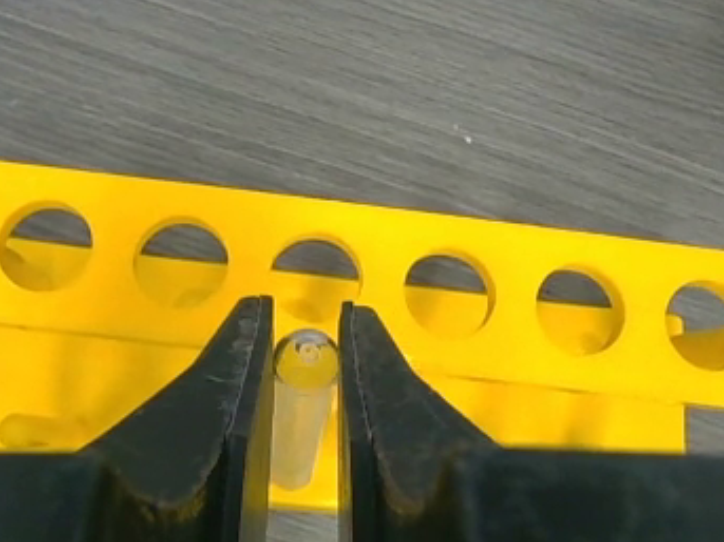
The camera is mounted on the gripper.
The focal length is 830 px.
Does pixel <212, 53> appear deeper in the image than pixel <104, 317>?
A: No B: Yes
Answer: B
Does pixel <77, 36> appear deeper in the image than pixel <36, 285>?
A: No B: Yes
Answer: B
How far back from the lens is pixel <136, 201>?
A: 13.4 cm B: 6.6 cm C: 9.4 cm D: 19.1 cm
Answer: D
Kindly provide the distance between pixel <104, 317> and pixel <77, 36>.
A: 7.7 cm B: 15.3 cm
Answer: B
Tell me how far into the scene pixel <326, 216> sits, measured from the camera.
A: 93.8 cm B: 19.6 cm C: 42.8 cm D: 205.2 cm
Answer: B
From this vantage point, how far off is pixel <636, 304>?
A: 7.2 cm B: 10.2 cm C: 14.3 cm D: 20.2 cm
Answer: D
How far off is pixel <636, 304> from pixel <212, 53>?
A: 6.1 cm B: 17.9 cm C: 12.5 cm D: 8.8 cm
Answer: B
